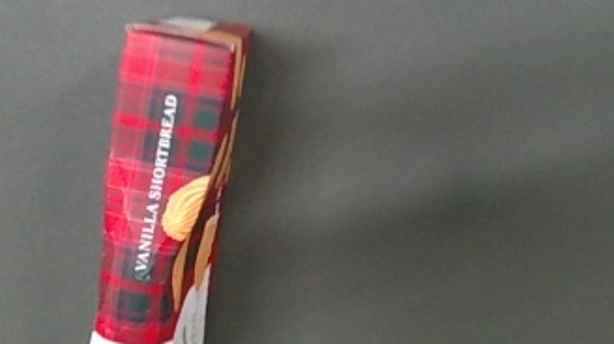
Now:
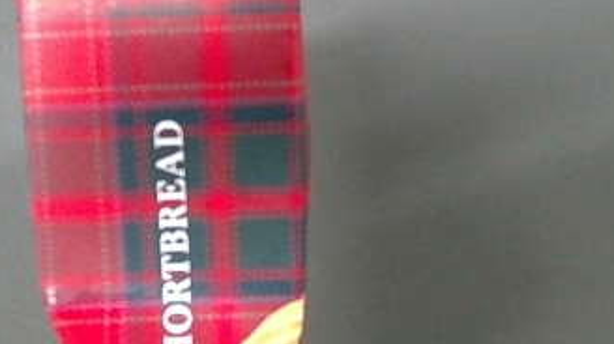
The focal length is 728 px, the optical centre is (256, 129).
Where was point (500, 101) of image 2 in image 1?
[436, 21]
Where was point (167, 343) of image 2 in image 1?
moved
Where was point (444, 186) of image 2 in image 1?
[377, 98]
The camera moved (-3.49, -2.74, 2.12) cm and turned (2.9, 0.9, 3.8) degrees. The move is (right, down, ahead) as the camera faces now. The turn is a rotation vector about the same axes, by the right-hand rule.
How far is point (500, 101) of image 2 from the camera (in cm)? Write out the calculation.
In image 1: (436, 21)
Lens distortion: small
With the camera's turn undone = (436, 21) rotated by (-2.9, -0.9, -3.8) degrees = (417, 48)
Shift in x = 417 - 500 = -83 px
Pixels from centre = 417 - 256 = 161 px
Depth = (focal length * move right - pixels from centre * move ahead) / shift = (728 * (-3.49) - 161 * 2.12) / (-83) = (-2540.72 - 341.32) / (-83) = -2882.04 / (-83) = 34.7 cm
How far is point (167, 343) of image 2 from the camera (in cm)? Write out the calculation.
In image 1: it moved, so can't triangulate
Depth by eye: about 10.7 cm
